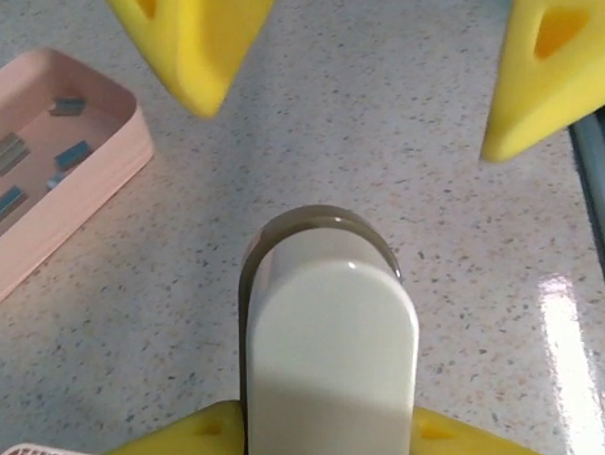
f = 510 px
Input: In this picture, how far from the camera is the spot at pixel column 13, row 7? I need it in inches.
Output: 19.8 in
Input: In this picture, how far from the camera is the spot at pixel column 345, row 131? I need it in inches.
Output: 13.8 in
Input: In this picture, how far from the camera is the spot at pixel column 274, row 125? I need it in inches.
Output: 14.4 in
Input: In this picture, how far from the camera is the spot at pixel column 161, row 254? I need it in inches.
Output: 12.6 in
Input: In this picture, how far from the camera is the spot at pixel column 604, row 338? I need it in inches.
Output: 9.9 in
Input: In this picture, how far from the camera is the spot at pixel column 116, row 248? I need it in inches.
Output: 12.9 in
